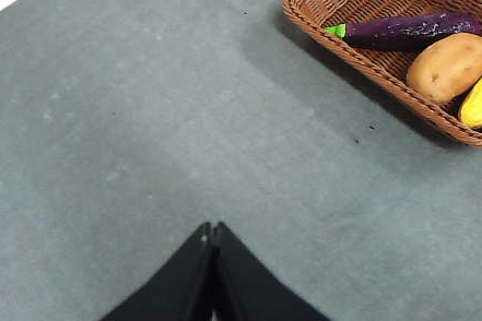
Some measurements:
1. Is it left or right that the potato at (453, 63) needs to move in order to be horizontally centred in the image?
Left.
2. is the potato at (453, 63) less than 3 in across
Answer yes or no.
Yes.
